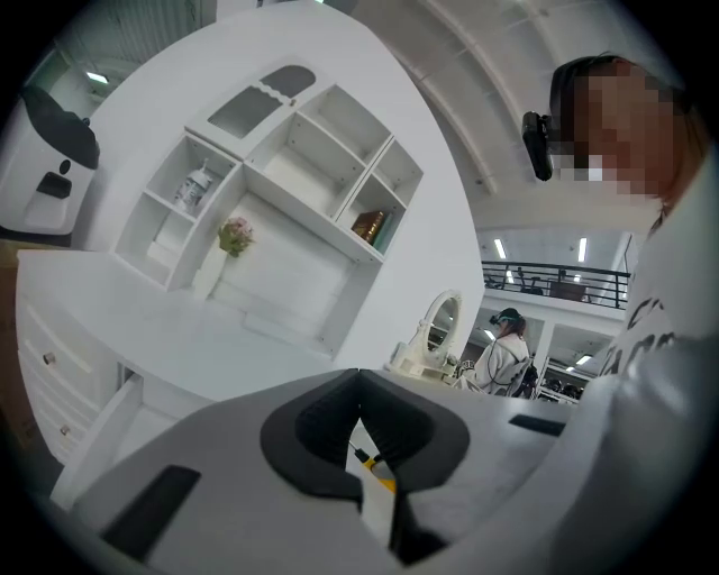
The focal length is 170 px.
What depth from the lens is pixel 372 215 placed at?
2.905ft

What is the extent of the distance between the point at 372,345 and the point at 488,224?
6.084m

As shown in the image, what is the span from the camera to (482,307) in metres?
3.858

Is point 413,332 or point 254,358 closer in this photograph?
point 254,358

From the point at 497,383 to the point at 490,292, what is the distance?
152.41 inches

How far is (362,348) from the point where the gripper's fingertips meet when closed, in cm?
105.6

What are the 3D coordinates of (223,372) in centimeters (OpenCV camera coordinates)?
(-30.2, 18.6, 29.2)

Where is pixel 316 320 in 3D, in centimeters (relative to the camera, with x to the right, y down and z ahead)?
(-24.5, 18.2, 93.0)

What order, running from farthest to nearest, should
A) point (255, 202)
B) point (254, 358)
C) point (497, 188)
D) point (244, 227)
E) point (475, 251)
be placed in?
point (497, 188)
point (475, 251)
point (255, 202)
point (244, 227)
point (254, 358)

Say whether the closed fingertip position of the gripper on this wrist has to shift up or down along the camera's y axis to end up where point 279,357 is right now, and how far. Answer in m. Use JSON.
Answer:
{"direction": "down", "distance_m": 0.179}

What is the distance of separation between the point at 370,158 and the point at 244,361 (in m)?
0.997

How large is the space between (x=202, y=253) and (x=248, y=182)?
0.357 m

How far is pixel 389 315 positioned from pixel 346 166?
0.960 m

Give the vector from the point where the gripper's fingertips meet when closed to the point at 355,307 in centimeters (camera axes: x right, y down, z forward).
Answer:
(-2.7, 3.6, 69.9)

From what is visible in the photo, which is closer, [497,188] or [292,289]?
[292,289]

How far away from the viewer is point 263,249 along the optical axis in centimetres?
75.0

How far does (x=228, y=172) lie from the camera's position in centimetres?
50.7

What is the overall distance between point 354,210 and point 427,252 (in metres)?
0.726

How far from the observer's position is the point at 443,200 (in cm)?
140.5

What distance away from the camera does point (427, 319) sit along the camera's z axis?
1434 mm

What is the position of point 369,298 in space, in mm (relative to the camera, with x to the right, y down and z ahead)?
(44, 45, 788)

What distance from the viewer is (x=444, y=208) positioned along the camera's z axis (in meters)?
1.422

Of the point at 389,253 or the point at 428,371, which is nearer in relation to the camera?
the point at 389,253

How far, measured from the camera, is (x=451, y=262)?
1.568 metres

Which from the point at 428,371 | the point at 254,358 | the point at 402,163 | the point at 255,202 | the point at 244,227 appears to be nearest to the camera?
the point at 254,358

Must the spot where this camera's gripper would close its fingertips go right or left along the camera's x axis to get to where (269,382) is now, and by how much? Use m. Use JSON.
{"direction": "left", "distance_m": 0.235}

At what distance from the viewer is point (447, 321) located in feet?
5.702
